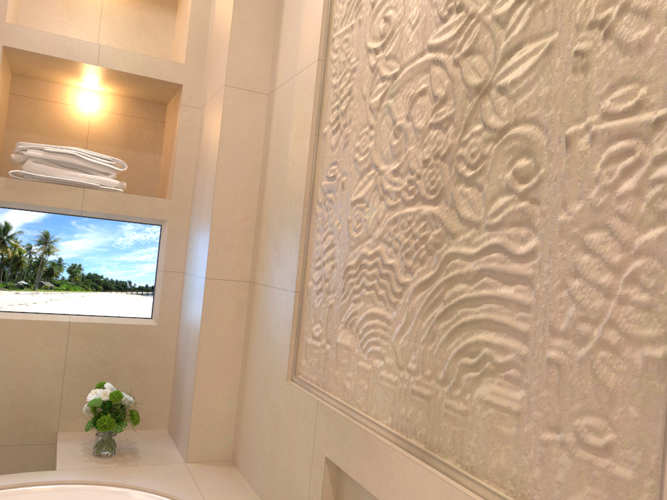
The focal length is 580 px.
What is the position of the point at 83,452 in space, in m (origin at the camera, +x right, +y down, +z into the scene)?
(-0.81, 0.66, 1.87)

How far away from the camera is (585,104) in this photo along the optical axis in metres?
0.77

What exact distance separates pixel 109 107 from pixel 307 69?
1.19 m

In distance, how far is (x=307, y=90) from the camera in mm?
1635

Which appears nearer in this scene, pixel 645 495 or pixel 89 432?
pixel 645 495

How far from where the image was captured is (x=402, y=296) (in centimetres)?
113

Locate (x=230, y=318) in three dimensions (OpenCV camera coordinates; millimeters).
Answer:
(-342, 229, 1924)

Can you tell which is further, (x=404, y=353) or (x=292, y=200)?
(x=292, y=200)

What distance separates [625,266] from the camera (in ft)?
2.26

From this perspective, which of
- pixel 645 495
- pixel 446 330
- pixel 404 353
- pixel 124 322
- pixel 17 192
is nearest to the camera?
pixel 645 495

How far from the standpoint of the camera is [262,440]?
66.1 inches

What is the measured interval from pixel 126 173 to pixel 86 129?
23 cm

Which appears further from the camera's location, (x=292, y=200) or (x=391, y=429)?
(x=292, y=200)

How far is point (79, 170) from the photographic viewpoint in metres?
2.12

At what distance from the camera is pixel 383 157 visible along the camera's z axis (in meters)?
1.26

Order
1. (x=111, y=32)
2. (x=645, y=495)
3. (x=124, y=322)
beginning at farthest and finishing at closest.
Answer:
(x=111, y=32), (x=124, y=322), (x=645, y=495)

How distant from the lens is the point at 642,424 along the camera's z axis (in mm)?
648

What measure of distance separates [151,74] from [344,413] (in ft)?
5.01

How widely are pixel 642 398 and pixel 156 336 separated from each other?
185 cm

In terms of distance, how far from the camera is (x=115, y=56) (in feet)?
6.92

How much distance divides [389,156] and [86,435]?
154 cm

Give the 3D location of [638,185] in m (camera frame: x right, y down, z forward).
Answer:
(0.36, -0.08, 0.68)

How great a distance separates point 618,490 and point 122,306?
6.09 feet
